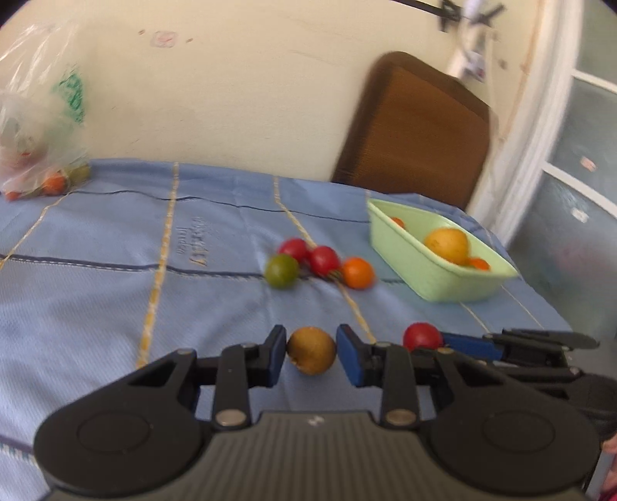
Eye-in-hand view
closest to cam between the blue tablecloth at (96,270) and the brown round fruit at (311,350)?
the brown round fruit
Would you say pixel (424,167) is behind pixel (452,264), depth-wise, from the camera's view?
yes
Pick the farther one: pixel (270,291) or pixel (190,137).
pixel (190,137)
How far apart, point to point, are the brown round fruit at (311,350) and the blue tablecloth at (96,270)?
0.172 m
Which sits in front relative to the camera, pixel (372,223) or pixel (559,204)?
pixel (372,223)
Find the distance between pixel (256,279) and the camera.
0.230 m
